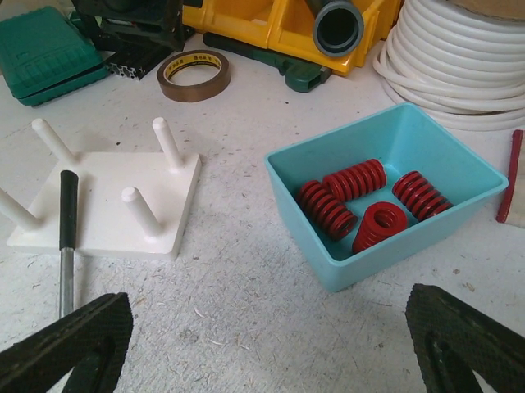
**Depth-wise, which is further back, the hammer or the table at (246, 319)?
[A] the hammer [B] the table**
[A]

**Quick one: is the red springs under 60 mm wide?
[A] Yes [B] No**
[A]

**In the actual world, the hammer at (68, 204) is how far from the white peg board at (106, 204)?
[A] 214 mm [B] 115 mm [C] 33 mm [D] 61 mm**
[C]

**How far into the scene is the red springs, counting from the camera?
[A] 39 mm [B] 147 mm [C] 285 mm [D] 76 mm**
[C]

**depth check: the white peg board vs the teal bin, which is farther
[A] the teal bin [B] the white peg board**
[B]

**Distance of the table relative to the red springs at (356, 180)?
[A] 412 mm [B] 250 mm [C] 679 mm [D] 151 mm**
[D]

